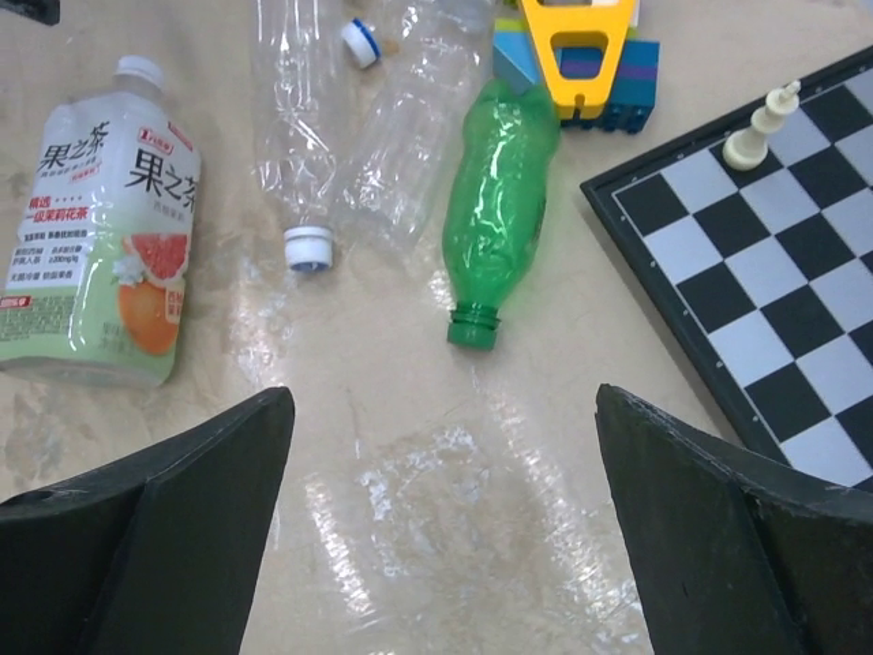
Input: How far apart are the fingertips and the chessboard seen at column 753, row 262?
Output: 26.4 cm
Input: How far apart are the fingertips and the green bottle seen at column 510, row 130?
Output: 22.0 cm
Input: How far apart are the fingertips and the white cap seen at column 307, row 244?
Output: 22.1 cm
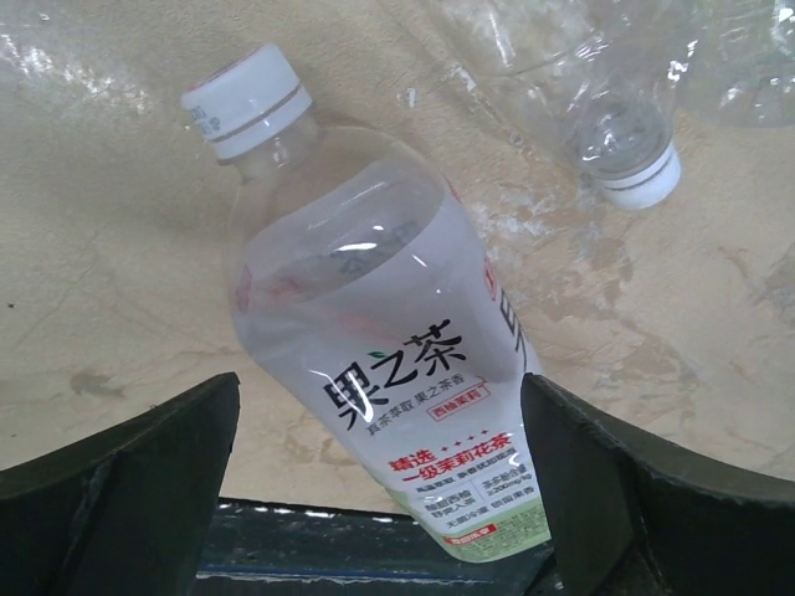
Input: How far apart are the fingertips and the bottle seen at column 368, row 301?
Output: 3.0 cm
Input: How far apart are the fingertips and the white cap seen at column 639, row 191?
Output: 12.1 cm
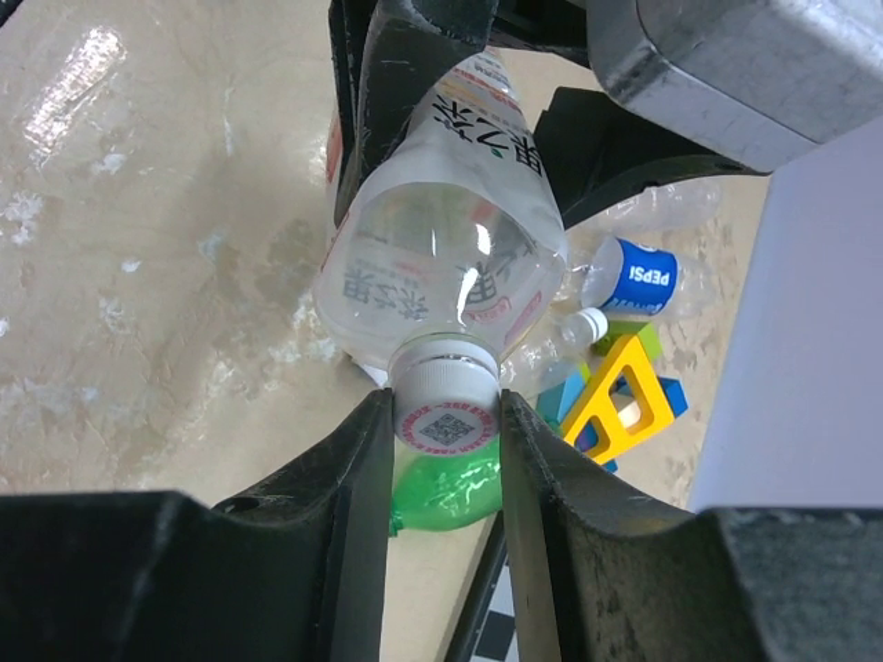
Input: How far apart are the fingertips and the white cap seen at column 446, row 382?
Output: 1.2 cm
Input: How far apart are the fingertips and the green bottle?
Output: 24.3 cm
